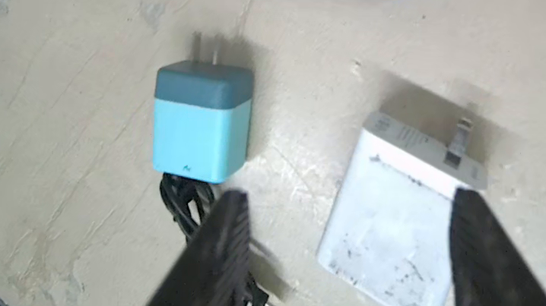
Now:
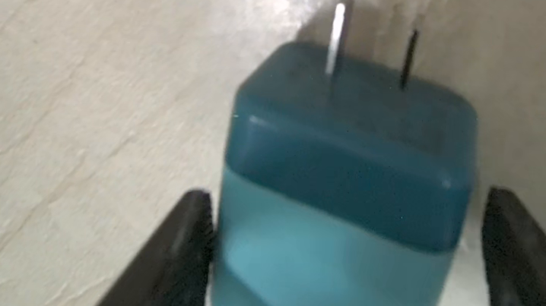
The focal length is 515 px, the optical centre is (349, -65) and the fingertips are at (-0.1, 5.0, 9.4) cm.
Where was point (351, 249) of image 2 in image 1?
[193, 115]
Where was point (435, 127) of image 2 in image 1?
[223, 73]
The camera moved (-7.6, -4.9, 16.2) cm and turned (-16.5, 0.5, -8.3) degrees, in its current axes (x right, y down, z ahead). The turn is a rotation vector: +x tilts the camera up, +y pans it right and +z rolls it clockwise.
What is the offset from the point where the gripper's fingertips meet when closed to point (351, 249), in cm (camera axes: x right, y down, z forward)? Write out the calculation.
Same point in image 1: (193, 115)
Lens distortion: small
Corrected for the turn = (193, 115) rotated by (16.5, -0.5, 8.3) degrees = (183, -62)
Parallax in y = -62 − 249 = -311 px
Pixels from centre = -62 − (-65) = 3 px
Depth = (focal length × move down − pixels from centre × move ahead) ÷ parallax = (515 × (-4.9) − 3 × 16.2) ÷ (-311) = (-2523.5 − 48.6) ÷ (-311) = -2572.1 ÷ (-311) = 8.3 cm
Right of the camera ≈ 0.0 cm
Down from the camera ≈ 4.7 cm
Offset = (right, down, depth) − fingertips = (0.0, 4.7, 8.3) − (-0.1, 5.0, 9.4) = (0.1, -0.3, -1.1) cm
Is that point where the fingertips would close? yes
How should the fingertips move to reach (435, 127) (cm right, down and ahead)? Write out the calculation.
Same point in image 1: (223, 73)
Lens distortion: small
Corrected for the turn = (223, 73) rotated by (16.5, -0.5, 8.3) degrees = (214, -97)
Parallax in y = -97 − 127 = -224 px
Pixels from centre = -97 − (-65) = -32 px
Depth = (focal length × move down − pixels from centre × move ahead) ÷ parallax = (515 × (-4.9) − (-32) × 16.2) ÷ (-224) = (-2523.5 − (-518.4)) ÷ (-224) = -2005.1 ÷ (-224) = 9.0 cm
Right of the camera ≈ 1.5 cm
Down from the camera ≈ 3.1 cm
Offset = (right, down, depth) − fingertips = (1.5, 3.1, 9.0) − (-0.1, 5.0, 9.4) = (1.6, -1.9, -0.4) cm
Is that point where the fingertips would close? no
